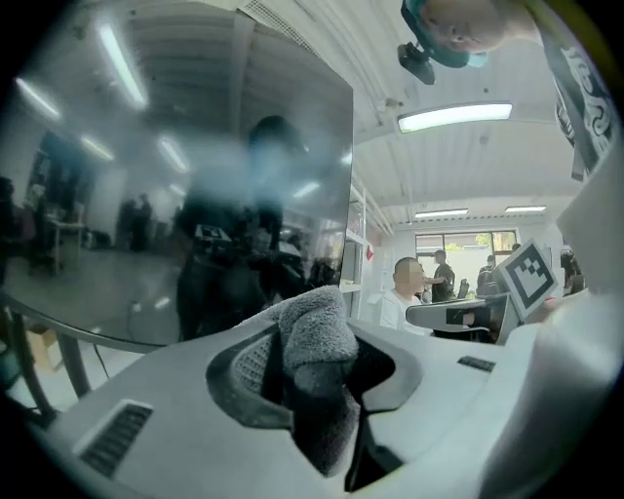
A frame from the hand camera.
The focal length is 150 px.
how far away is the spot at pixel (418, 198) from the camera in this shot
280.9 cm
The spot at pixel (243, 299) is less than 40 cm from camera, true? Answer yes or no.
yes
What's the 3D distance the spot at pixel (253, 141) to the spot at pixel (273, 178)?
5.8 cm
